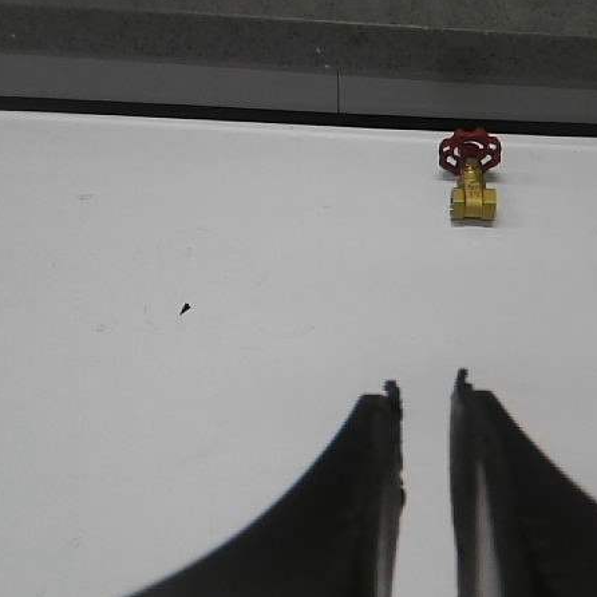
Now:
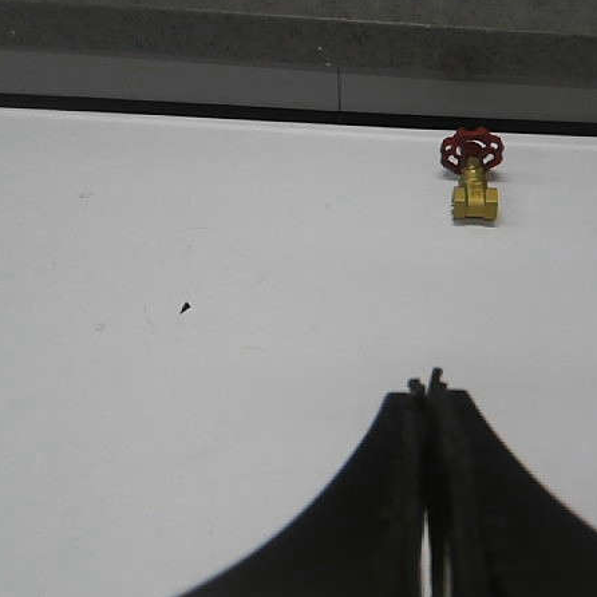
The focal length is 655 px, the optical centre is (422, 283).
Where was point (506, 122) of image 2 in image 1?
[504, 123]
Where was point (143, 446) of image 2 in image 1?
[144, 446]
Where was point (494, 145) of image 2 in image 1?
[492, 146]
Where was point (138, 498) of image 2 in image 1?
[139, 498]
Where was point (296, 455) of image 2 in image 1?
[296, 455]
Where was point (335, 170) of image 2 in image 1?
[334, 172]
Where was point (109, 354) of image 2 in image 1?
[109, 355]
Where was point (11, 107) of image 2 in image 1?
[11, 110]
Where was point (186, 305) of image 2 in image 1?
[186, 306]
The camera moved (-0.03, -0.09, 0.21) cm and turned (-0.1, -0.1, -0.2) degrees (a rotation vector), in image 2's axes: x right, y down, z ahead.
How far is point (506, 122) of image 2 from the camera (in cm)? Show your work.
Same point in image 1: (504, 123)
Lens distortion: small
Without the rotation = (504, 123) rotated by (0.1, 0.1, 0.2) degrees = (506, 122)
Disparity in x = 506 - 506 = 0 px, too small to triangulate
Depth by eye ~ 60.6 cm
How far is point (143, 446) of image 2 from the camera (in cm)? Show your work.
Same point in image 1: (144, 446)
Lens distortion: small
Without the rotation = (144, 446) rotated by (0.1, 0.1, 0.2) degrees = (145, 444)
Disparity in x = 145 - 143 = 2 px, too small to triangulate
Depth by eye ~ 36.1 cm
